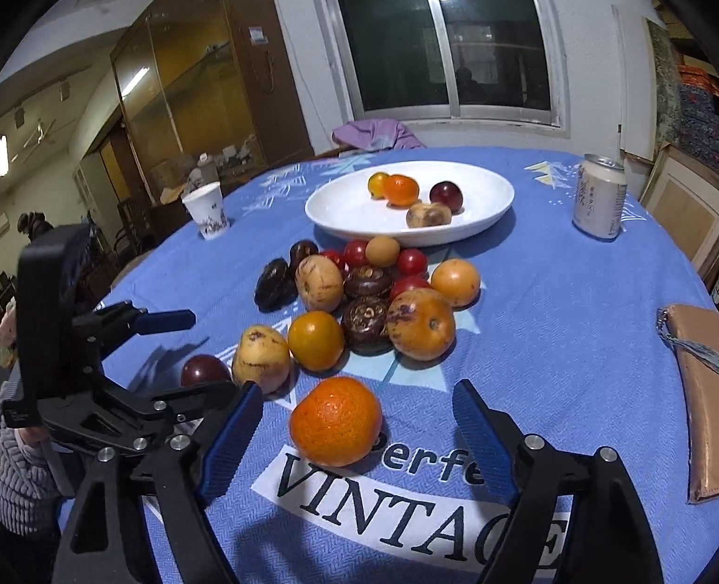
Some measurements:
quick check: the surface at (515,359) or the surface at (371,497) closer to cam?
The surface at (371,497)
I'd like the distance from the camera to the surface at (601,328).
0.158 m
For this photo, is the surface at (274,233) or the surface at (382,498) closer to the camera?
The surface at (382,498)
